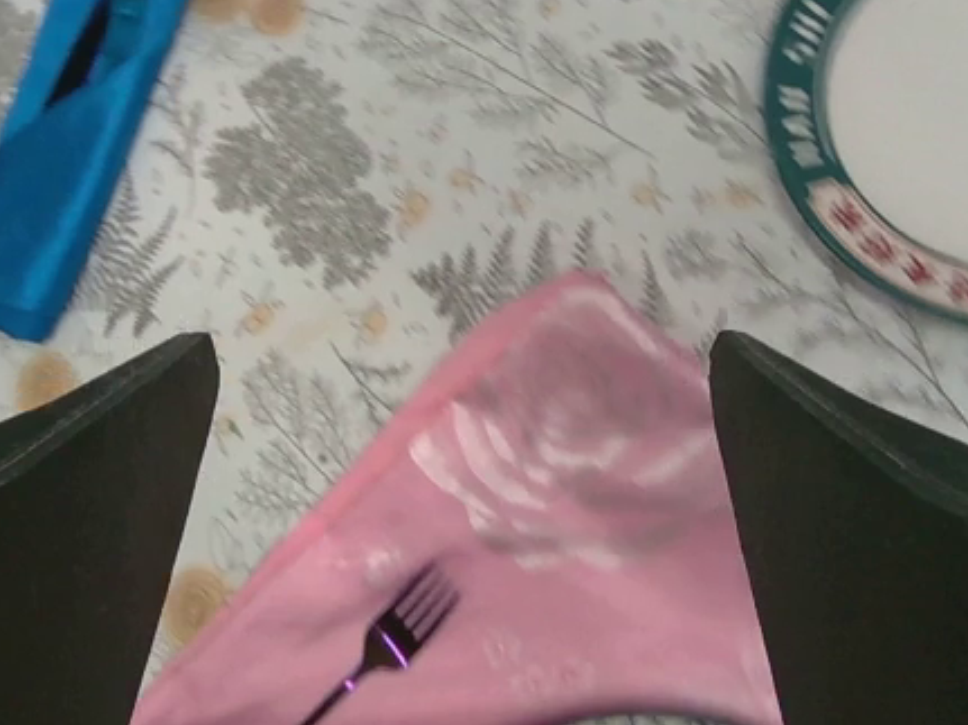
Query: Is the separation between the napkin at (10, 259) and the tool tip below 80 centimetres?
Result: yes
